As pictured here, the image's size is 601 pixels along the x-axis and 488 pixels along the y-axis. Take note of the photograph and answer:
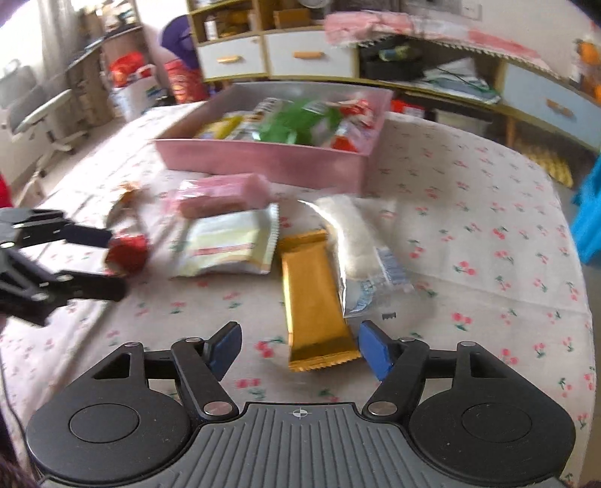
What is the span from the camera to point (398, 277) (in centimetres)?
17.5

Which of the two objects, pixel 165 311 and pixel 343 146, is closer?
pixel 165 311

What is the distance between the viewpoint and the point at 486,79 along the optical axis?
703 mm

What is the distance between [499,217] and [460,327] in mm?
132

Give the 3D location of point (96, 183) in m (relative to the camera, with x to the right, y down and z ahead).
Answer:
(-0.318, -0.118, 0.341)

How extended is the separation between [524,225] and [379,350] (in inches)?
8.82

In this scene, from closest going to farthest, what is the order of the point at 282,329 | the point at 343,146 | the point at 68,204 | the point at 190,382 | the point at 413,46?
the point at 190,382 → the point at 282,329 → the point at 343,146 → the point at 68,204 → the point at 413,46

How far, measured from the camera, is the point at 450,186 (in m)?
0.249

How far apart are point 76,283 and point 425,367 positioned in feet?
0.605

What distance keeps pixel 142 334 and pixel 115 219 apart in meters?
0.166

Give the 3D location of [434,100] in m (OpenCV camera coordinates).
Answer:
(0.479, -0.574, 0.810)

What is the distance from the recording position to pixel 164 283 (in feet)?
0.672

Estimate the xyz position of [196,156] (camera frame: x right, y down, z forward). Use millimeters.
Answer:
(-116, -114, 281)

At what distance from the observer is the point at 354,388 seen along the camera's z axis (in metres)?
0.145

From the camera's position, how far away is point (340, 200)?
0.219 m

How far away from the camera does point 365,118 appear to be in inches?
12.17

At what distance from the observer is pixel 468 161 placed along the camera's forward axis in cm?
27.6

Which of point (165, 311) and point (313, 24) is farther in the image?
point (313, 24)

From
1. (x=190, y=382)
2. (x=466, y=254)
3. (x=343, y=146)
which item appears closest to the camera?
(x=190, y=382)

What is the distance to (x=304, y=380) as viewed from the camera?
151mm

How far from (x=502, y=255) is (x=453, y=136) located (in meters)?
0.210

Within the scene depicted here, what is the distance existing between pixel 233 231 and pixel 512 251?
9.21 inches

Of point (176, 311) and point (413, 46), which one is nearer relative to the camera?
point (176, 311)
